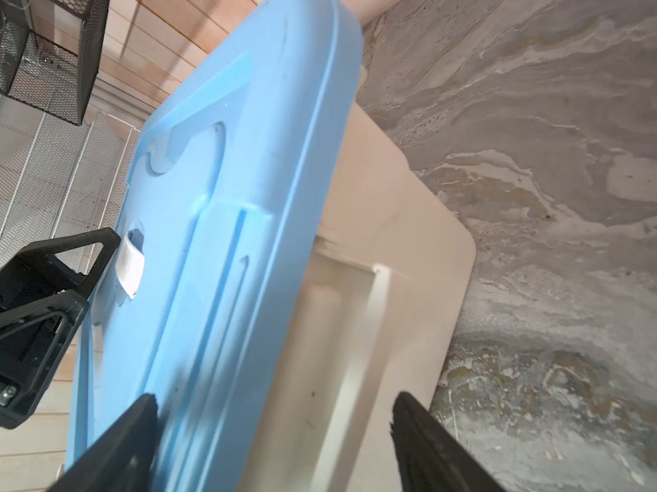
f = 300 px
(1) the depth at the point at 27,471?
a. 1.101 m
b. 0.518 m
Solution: b. 0.518 m
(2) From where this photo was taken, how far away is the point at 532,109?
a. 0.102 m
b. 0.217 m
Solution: b. 0.217 m
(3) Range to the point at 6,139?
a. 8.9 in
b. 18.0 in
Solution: b. 18.0 in
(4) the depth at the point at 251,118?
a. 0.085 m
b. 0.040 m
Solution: a. 0.085 m
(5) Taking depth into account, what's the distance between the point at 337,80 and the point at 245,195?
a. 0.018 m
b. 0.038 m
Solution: b. 0.038 m
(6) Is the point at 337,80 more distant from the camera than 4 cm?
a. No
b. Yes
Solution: b. Yes
